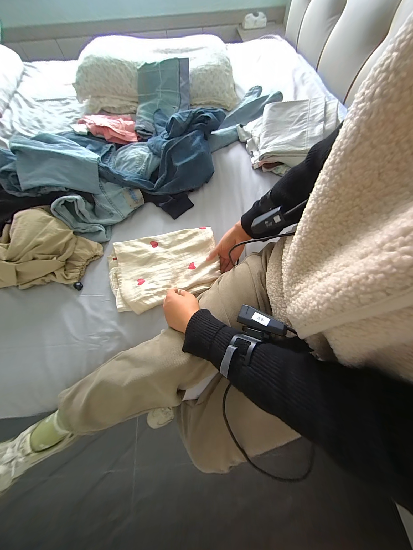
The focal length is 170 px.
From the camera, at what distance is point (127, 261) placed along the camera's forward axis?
52.7 cm

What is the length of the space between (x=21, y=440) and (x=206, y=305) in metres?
0.491

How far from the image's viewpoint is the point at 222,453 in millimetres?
354

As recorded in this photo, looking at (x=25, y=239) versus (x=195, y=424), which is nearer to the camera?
(x=195, y=424)

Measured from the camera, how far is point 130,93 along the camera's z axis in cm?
84.5

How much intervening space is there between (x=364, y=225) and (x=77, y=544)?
125.7cm

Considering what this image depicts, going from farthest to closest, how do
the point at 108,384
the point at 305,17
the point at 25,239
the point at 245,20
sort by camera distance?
the point at 245,20 → the point at 305,17 → the point at 25,239 → the point at 108,384

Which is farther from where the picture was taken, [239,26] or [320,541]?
[239,26]

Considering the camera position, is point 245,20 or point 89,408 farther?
point 245,20

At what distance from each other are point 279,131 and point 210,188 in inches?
12.94

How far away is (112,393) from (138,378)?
0.081m

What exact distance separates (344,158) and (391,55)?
5.8 centimetres

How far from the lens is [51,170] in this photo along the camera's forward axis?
1.708 ft

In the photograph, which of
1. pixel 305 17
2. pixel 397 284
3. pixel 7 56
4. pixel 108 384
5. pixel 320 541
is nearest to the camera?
pixel 397 284

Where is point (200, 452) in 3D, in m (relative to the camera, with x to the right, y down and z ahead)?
(-0.012, 0.371, 0.363)

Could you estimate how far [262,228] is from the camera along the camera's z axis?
0.365m

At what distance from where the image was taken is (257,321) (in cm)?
25.6

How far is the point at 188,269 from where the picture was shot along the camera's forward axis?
506 mm

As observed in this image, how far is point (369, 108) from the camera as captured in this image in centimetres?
12.7

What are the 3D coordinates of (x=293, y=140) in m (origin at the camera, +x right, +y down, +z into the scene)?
(0.306, -0.472, 0.611)

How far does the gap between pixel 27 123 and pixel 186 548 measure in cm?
185.7

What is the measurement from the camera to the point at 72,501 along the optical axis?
0.785 meters

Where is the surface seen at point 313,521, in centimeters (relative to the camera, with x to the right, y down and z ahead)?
(38.7, 89.1, 63.0)
